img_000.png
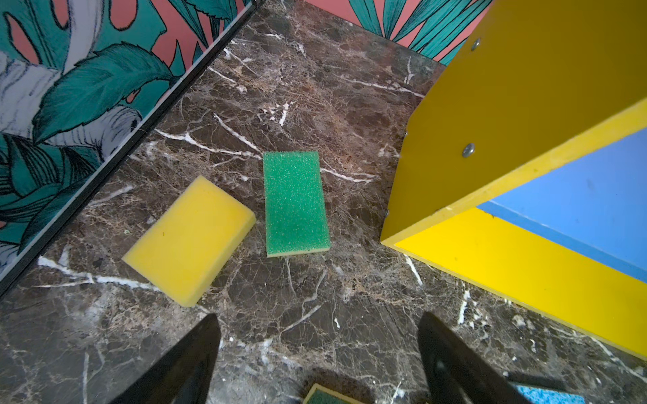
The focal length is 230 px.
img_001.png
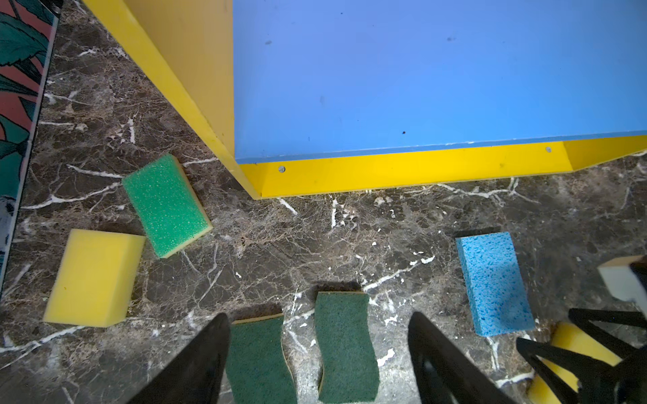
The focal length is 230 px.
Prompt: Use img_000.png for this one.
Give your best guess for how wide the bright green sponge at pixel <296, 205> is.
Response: For the bright green sponge at pixel <296, 205>, the width is 6.6 centimetres.

